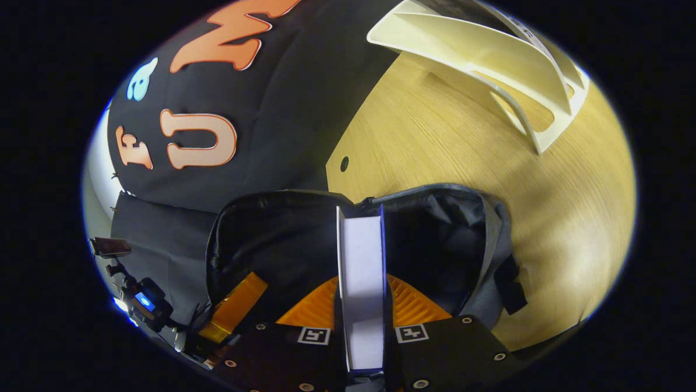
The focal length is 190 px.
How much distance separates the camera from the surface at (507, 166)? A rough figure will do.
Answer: 17 cm
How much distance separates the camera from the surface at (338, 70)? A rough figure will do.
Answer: 44 cm
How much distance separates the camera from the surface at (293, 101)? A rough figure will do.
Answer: 50 cm
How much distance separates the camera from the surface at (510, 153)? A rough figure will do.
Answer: 16 cm
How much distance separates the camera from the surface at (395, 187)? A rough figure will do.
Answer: 38 cm
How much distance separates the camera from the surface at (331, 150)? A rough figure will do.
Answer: 72 cm
